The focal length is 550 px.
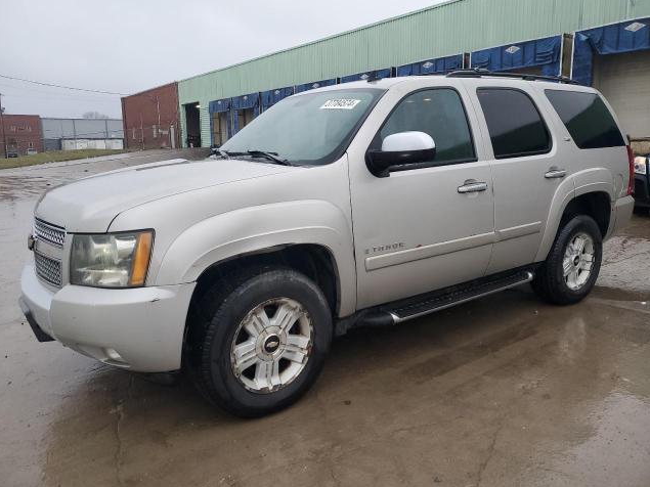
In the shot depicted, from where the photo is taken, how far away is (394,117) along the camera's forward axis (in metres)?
3.44

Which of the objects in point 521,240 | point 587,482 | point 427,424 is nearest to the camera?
point 587,482

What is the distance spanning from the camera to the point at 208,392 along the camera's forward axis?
2.76 meters

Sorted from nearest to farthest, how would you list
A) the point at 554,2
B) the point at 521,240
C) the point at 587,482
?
the point at 587,482
the point at 521,240
the point at 554,2

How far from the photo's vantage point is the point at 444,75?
3.94 m

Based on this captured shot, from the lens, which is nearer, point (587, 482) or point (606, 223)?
point (587, 482)

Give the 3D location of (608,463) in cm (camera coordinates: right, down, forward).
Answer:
(131, 102, 252)

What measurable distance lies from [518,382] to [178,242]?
7.27 feet

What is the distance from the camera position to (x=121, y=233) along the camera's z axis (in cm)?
252

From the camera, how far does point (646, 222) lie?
8.72 metres

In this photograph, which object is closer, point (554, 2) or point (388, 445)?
point (388, 445)

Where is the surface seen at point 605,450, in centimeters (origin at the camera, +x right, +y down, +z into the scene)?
(135, 100, 262)

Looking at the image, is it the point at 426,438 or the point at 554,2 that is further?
the point at 554,2

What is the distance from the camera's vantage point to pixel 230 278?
9.24ft

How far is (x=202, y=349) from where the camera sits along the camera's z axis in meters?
2.69

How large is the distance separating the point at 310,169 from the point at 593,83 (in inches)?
614

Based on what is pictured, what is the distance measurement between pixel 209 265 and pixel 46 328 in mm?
941

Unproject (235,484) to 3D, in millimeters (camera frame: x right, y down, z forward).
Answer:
(-397, 1075, 2431)

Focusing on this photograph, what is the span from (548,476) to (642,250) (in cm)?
536

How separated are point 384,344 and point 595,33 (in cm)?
1481

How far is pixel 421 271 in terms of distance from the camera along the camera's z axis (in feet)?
11.4

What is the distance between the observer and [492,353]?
3.81 meters

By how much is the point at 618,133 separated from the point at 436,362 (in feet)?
9.60
